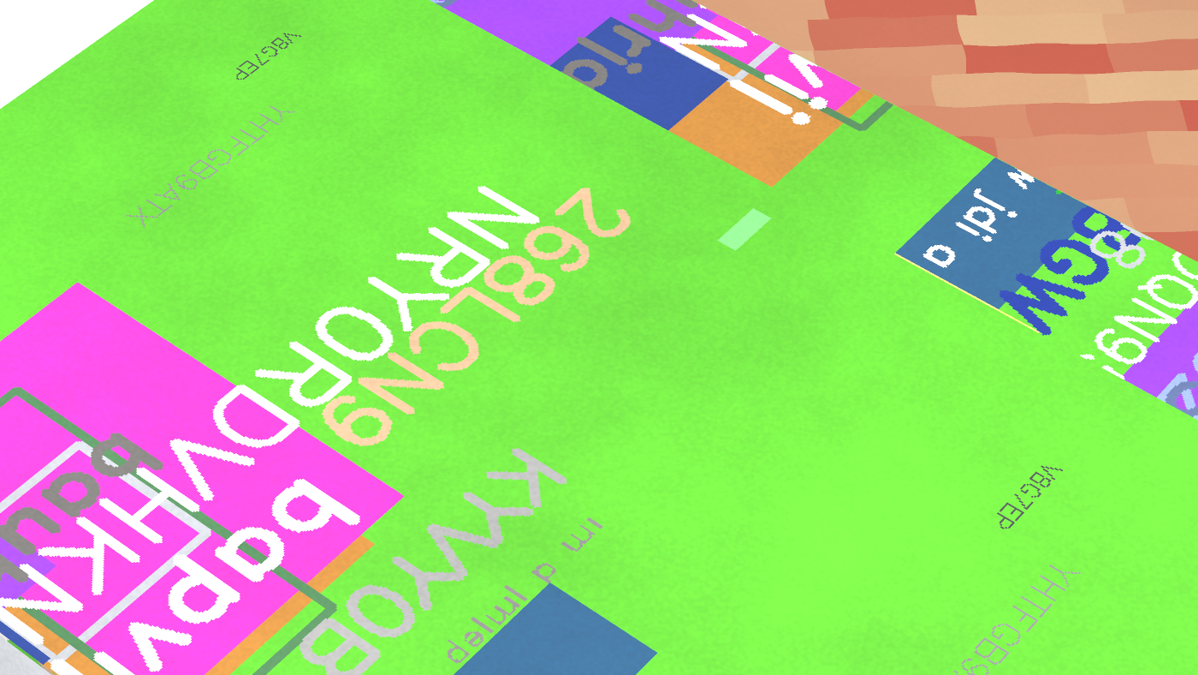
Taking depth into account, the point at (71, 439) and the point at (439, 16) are 10.9 cm apart.
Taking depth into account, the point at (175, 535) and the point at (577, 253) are 8.2 cm apart.
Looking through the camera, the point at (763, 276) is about 44.3 cm away.
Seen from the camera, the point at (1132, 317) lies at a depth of 43.6 cm.
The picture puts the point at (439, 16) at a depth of 48.6 cm.
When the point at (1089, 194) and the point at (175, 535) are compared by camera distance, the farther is the point at (1089, 194).
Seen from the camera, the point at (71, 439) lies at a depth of 42.1 cm.
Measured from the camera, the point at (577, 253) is 44.7 cm away.
